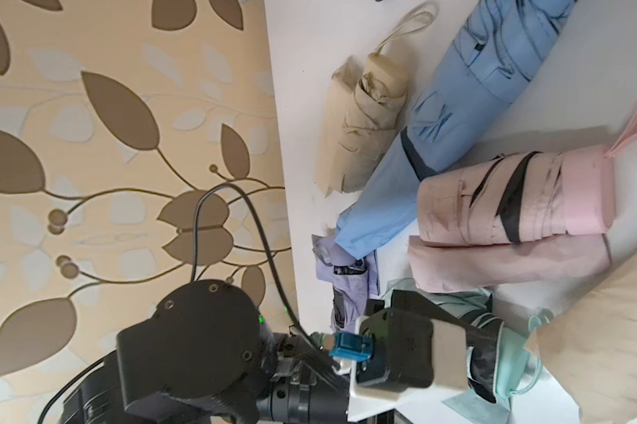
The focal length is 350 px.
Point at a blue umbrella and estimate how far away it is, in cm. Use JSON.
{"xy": [507, 37], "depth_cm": 25.2}
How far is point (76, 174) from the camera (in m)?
0.646
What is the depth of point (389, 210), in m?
0.400
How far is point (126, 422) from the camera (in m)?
0.236
